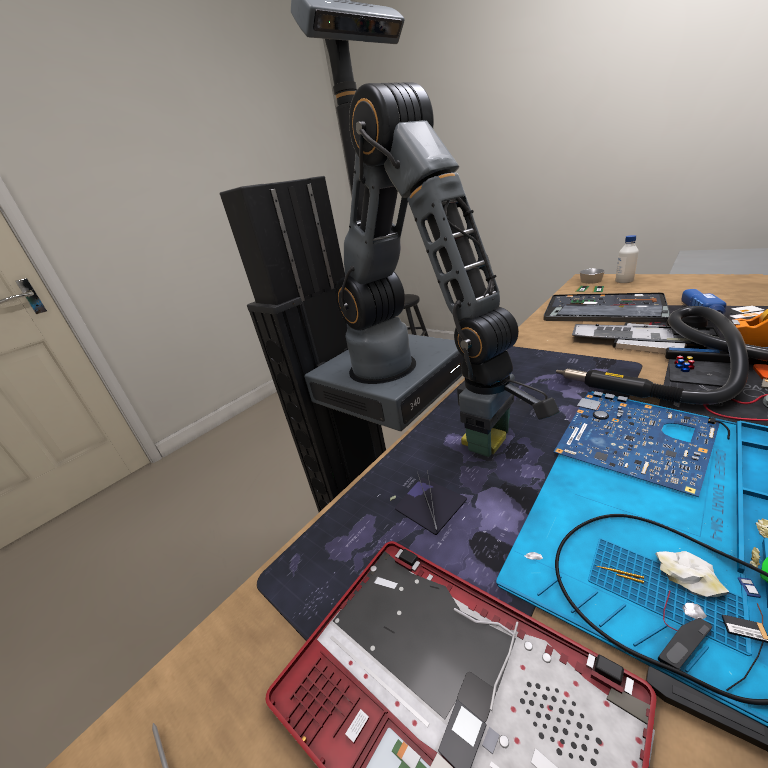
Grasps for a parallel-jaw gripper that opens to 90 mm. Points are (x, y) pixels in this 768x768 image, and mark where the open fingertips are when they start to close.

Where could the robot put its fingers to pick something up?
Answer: [[643, 552], [742, 600]]

